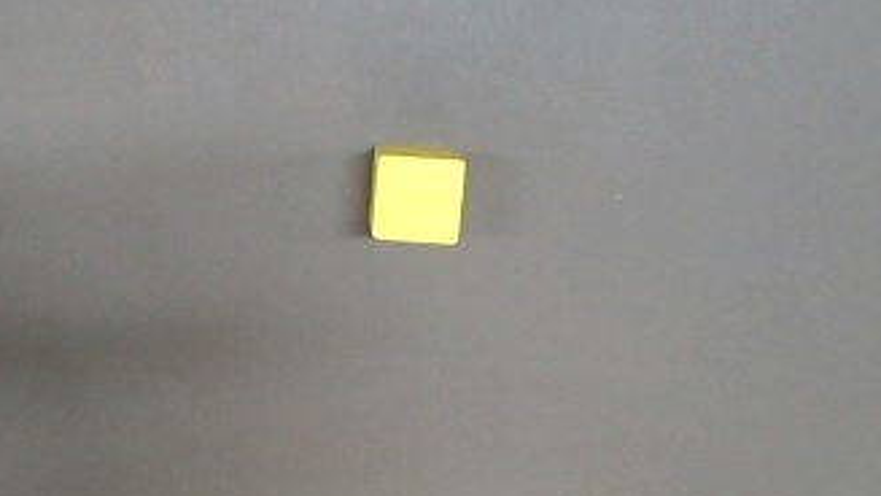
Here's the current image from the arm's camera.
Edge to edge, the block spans 5.4 cm.
